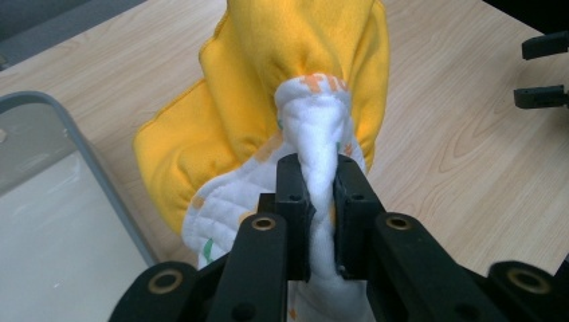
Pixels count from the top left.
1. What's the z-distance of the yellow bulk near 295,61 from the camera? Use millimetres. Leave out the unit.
103
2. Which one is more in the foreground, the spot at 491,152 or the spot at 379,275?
spot at 379,275
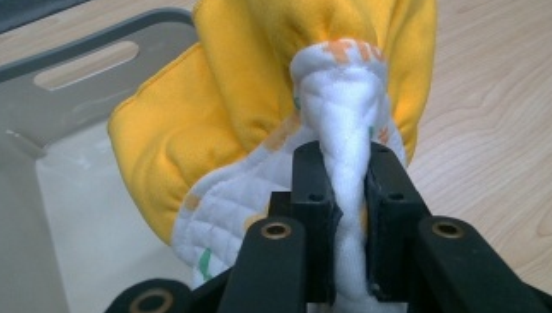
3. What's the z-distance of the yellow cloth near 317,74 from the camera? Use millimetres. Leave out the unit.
95
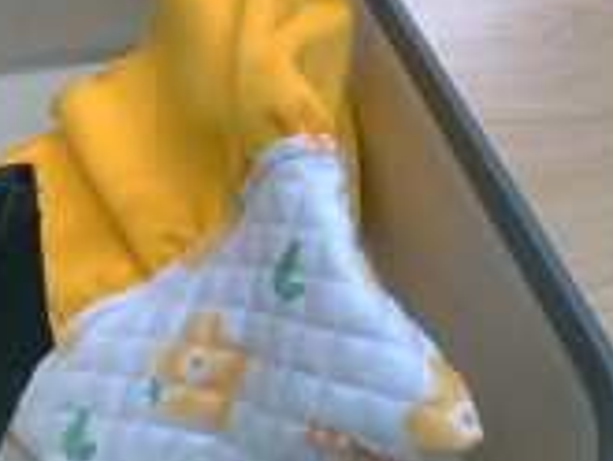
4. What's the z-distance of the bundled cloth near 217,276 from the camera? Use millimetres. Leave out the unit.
228
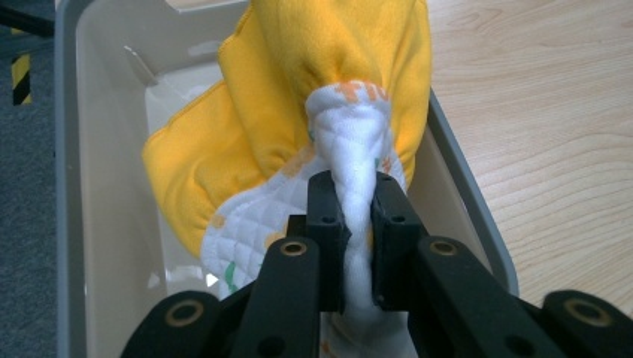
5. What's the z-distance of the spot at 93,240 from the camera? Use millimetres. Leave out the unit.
160
